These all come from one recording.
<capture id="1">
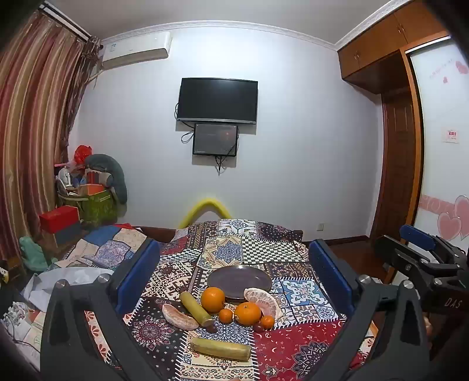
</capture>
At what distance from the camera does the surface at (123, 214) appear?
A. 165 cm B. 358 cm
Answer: A. 165 cm
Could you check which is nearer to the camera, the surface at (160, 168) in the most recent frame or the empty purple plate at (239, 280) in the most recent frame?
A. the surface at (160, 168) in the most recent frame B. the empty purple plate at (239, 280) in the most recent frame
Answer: B. the empty purple plate at (239, 280) in the most recent frame
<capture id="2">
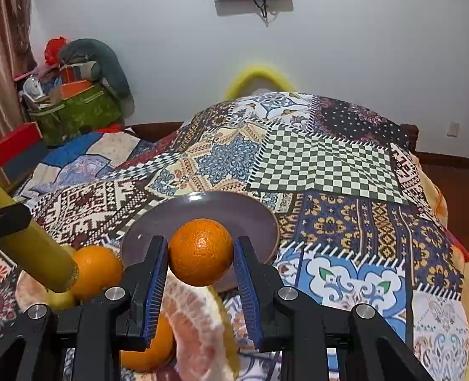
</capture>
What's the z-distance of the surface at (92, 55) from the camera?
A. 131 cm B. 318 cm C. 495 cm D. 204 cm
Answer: A. 131 cm
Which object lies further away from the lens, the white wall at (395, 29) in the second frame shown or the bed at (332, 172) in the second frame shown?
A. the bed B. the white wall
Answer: B. the white wall
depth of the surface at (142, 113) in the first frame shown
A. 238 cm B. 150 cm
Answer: B. 150 cm
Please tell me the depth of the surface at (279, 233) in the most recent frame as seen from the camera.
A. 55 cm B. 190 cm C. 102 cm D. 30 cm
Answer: D. 30 cm
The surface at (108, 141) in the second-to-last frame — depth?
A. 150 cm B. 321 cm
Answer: A. 150 cm
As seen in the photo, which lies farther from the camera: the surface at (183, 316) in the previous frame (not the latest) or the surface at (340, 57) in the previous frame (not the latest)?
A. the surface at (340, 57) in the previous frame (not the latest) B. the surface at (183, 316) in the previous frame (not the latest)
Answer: A. the surface at (340, 57) in the previous frame (not the latest)
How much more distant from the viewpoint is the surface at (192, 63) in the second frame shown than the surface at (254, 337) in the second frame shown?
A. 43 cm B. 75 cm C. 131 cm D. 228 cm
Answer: C. 131 cm
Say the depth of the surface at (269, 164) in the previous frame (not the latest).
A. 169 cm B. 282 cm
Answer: A. 169 cm
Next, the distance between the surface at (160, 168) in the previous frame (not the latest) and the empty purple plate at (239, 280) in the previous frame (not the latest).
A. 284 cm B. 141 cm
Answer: B. 141 cm
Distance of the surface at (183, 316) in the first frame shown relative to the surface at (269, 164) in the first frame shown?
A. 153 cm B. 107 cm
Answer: A. 153 cm
